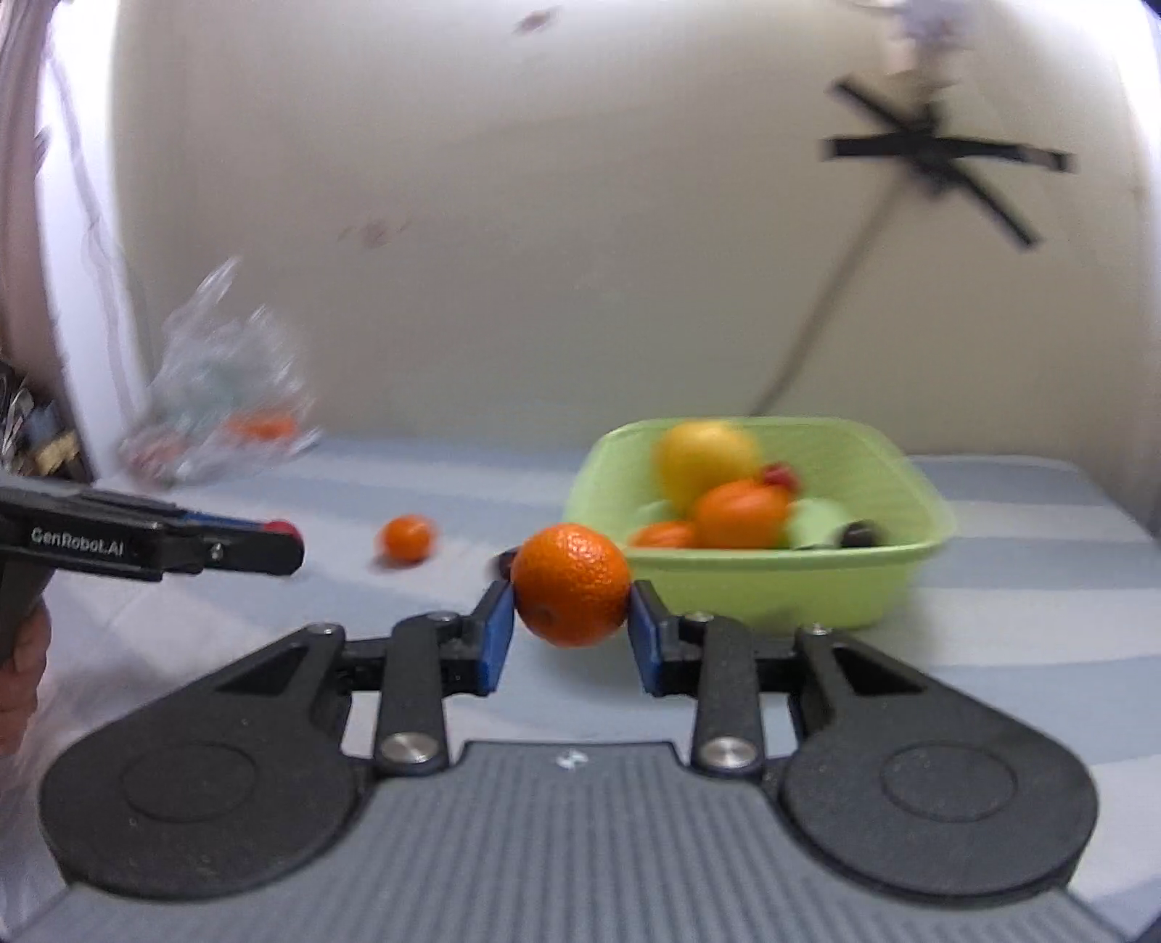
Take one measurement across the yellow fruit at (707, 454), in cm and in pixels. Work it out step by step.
Real size ~ 5.9 cm
Opposite edges: (658, 482), (747, 433)
Size in the image = sqrt((747 - 658)**2 + (482 - 433)**2) = 102 px
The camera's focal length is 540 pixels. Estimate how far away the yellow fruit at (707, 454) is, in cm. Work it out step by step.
Depth = focal length * real size / size in the image = 540 * 5.9 / 102 = 31.2 cm
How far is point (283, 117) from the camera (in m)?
0.455
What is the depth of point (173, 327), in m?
0.521
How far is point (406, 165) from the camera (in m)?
0.443
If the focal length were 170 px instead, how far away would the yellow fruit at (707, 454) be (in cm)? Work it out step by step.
Depth = focal length * real size / size in the image = 170 * 5.9 / 102 = 9.8 cm
